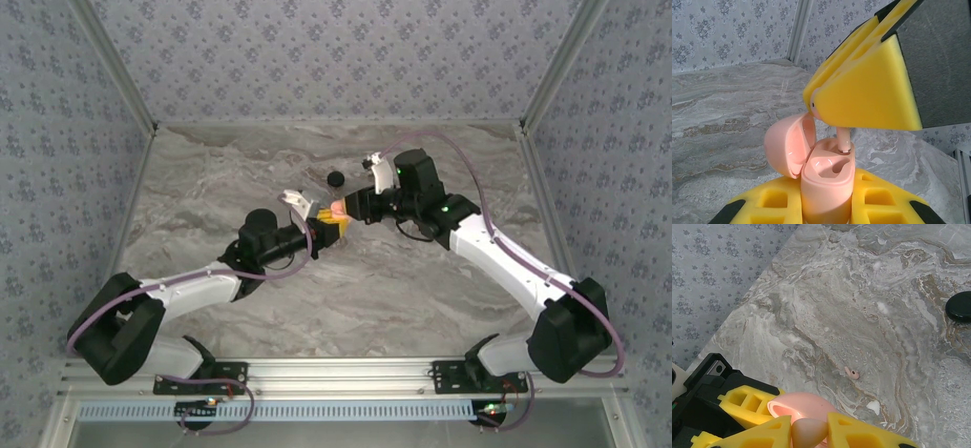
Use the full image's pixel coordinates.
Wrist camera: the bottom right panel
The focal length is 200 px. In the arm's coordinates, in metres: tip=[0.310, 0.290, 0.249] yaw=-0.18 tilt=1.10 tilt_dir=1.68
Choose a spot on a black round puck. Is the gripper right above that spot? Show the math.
Black round puck: at (960, 307)
Where the gripper would land: (809, 423)
Error right in the image ≈ 0.136 m
Error up in the image ≈ 0.180 m
Image right, in the arm's axes = (cos(yaw), sin(yaw)) = (cos(-0.18), sin(-0.18)) = (0.984, -0.179)
Image up, in the arm's axes = (-sin(yaw), cos(yaw)) = (0.179, 0.984)
Move = error right × image right + error up × image up = 0.136 × (0.984, -0.179) + 0.180 × (0.179, 0.984) = (0.166, 0.153) m
New position = tip + move = (0.310, 0.290) + (0.166, 0.153) = (0.476, 0.443) m
Length of the move = √(0.166² + 0.153²) = 0.226 m
Lined up (within 0.02 m)? 0.226 ≥ 0.02, so no
